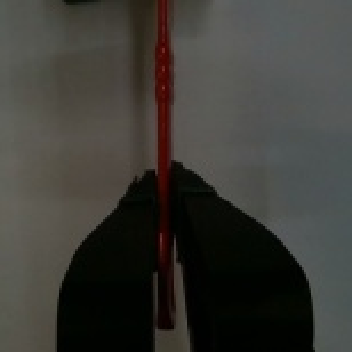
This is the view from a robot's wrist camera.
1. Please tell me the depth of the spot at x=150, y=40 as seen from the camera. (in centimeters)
19.6 centimeters
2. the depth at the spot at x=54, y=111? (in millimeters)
208 millimeters
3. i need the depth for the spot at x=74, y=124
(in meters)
0.207 meters
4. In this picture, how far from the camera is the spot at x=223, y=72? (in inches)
7.6 inches
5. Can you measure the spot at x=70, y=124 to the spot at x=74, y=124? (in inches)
0.1 inches
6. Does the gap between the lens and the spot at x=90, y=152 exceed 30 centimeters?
no
